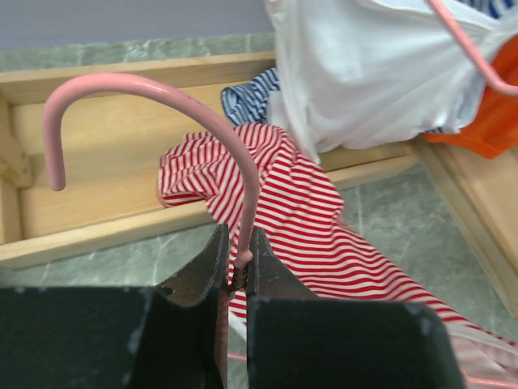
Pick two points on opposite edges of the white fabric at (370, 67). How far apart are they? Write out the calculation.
Actual span ≈ 17.6 cm
Endpoints: (281, 82), (462, 52)
Apparent span = √((462 − 281)² + (82 − 52)²) = 183 px
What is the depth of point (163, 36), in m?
0.53
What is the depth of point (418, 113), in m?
0.27
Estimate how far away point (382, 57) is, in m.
0.27
